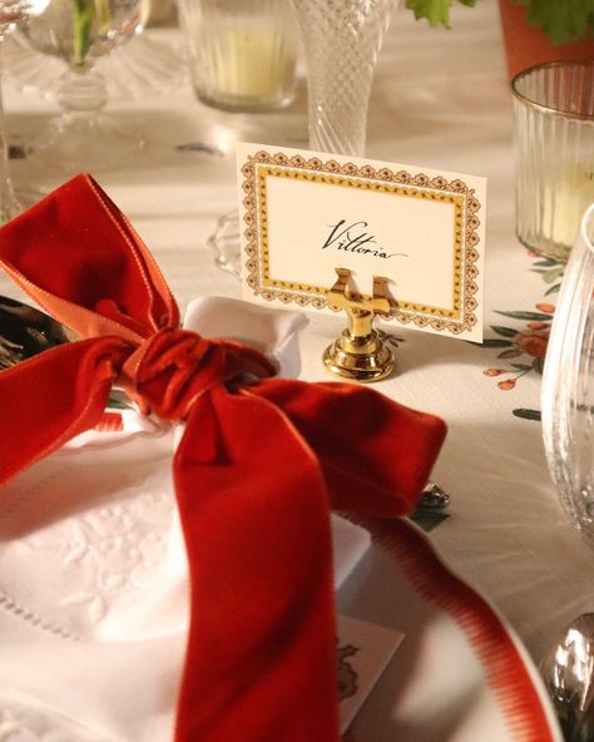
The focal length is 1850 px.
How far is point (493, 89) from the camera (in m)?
0.930
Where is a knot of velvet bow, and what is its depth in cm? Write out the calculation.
Pixel: (184, 370)
Edges: (118, 382), (263, 356)
Apparent span = sqrt((263 - 118)^2 + (382 - 356)^2) = 147 px
Actual span ≈ 4.3 cm
Depth = focal length * actual span / apparent span = 1850 * 4.3 / 147 = 54.1 cm
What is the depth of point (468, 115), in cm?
90.0
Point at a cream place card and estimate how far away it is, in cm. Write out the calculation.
Pixel: (362, 235)
Edges: (239, 199), (483, 267)
Apparent span = sqrt((483 - 239)^2 + (267 - 199)^2) = 253 px
Actual span ≈ 8.4 cm
Depth = focal length * actual span / apparent span = 1850 * 8.4 / 253 = 61.4 cm
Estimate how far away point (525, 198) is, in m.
0.743
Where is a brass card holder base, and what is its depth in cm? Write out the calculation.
Pixel: (359, 334)
Edges: (350, 271), (361, 380)
Apparent span = sqrt((361 - 350)^2 + (380 - 271)^2) = 110 px
Actual span ≈ 4.0 cm
Depth = focal length * actual span / apparent span = 1850 * 4.0 / 110 = 67.3 cm
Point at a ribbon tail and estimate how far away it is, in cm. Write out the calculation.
Pixel: (255, 578)
Edges: (242, 395), (267, 741)
Apparent span = sqrt((267 - 242)^2 + (741 - 395)^2) = 347 px
Actual span ≈ 9.3 cm
Depth = focal length * actual span / apparent span = 1850 * 9.3 / 347 = 49.6 cm
